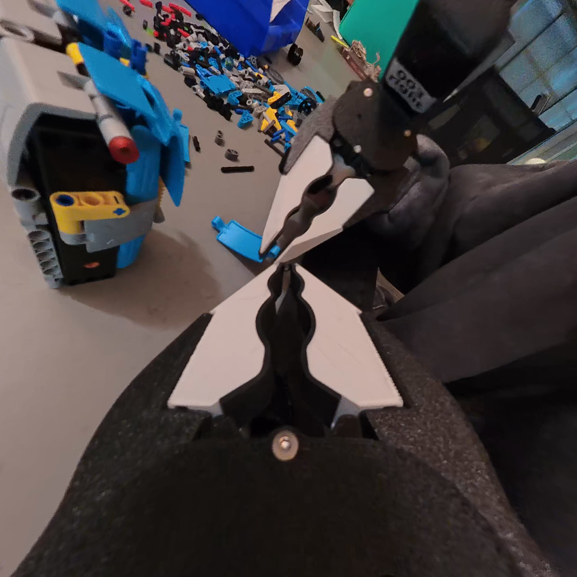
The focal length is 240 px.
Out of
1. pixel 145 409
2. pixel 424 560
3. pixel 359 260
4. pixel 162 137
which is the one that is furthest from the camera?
pixel 359 260

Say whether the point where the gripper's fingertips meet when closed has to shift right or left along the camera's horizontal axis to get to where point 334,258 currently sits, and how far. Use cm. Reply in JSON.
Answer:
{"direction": "right", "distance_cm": 5.2}

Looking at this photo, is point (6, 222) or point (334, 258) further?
point (334, 258)

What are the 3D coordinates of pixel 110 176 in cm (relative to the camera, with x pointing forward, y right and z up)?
(9.4, -6.9, 4.3)

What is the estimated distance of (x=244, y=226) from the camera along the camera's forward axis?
244 mm

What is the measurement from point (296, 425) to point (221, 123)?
33.7 cm

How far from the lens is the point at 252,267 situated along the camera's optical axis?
0.227 m

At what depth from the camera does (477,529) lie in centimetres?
4.1

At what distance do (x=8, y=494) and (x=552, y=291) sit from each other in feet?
1.037

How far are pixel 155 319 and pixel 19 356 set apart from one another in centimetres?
6.2

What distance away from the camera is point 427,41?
0.416 ft

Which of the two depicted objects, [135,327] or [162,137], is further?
[135,327]

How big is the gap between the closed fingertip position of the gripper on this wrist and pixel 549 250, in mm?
200

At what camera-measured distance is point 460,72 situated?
12.6 centimetres

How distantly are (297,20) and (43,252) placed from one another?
664 mm

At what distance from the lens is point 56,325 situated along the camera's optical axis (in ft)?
0.437

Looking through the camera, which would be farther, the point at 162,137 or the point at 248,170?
the point at 248,170

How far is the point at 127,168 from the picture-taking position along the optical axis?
9.5cm

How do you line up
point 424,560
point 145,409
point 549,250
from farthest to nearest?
1. point 549,250
2. point 145,409
3. point 424,560

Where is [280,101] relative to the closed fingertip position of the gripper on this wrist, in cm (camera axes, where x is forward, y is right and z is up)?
(21.8, -1.3, 27.1)

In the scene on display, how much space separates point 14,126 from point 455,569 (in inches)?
5.42

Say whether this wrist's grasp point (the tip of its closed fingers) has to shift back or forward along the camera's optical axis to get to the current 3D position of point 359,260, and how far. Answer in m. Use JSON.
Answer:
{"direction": "forward", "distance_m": 0.150}

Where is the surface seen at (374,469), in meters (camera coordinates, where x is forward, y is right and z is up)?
(0.048, 0.017, -0.036)

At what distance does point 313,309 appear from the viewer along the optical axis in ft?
0.320

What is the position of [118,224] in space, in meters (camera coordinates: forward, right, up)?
(0.111, -0.078, 0.029)

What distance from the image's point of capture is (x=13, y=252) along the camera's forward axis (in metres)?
0.136

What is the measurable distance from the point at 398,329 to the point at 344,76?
89.9cm
